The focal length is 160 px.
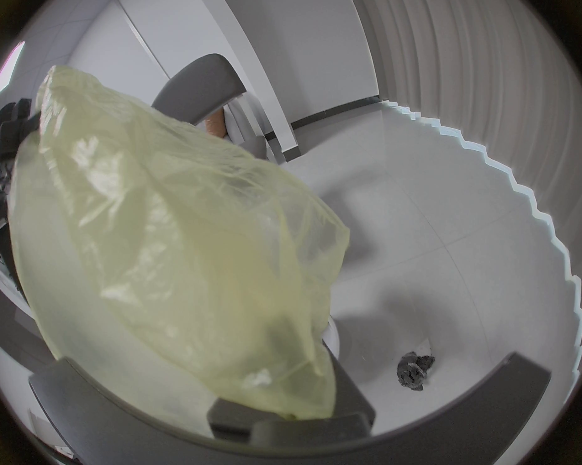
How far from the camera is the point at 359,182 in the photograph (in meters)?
0.82

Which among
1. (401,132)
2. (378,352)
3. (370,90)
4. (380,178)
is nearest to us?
(378,352)

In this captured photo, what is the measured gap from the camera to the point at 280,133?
1.09m

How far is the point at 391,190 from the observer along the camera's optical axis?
2.303 feet

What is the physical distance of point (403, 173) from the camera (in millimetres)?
733

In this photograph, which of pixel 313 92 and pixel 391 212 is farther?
pixel 313 92

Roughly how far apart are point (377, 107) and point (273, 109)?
4.169ft

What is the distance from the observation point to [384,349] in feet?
1.25

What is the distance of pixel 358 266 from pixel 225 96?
30.34 inches

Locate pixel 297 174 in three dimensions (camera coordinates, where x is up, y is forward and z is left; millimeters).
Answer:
(404, 1088, -45)

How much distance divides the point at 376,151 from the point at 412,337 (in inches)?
40.32

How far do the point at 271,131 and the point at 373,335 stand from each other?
1.99 metres

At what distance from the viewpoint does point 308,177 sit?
39.91 inches

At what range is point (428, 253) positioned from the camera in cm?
47.9

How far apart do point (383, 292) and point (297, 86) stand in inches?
75.36

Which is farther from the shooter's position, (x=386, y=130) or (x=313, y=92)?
(x=313, y=92)

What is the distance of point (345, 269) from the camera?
0.58 metres

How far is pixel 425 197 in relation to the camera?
603 millimetres

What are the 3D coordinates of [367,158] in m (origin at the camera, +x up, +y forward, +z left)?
(0.465, 0.912, -0.485)

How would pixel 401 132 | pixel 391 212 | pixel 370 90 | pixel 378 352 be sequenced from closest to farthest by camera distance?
pixel 378 352
pixel 391 212
pixel 401 132
pixel 370 90

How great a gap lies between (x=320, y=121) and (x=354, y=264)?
5.513 ft

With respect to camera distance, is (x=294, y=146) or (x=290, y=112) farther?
(x=290, y=112)

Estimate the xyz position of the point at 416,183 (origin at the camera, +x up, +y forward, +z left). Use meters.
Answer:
(0.238, 0.664, -0.619)
